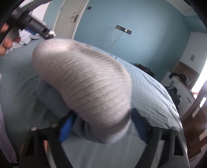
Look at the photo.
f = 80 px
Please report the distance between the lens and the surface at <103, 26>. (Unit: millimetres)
Estimated at 1285 millimetres.
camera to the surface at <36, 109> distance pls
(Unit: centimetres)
Depth: 15.5 centimetres.
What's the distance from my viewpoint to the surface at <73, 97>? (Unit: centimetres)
Approximately 8.4 centimetres.
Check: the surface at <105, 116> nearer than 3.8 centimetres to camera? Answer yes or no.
no
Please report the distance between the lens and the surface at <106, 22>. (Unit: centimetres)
Approximately 122.7 centimetres.
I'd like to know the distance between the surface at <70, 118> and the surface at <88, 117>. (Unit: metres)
Around 0.023 metres, point to point.
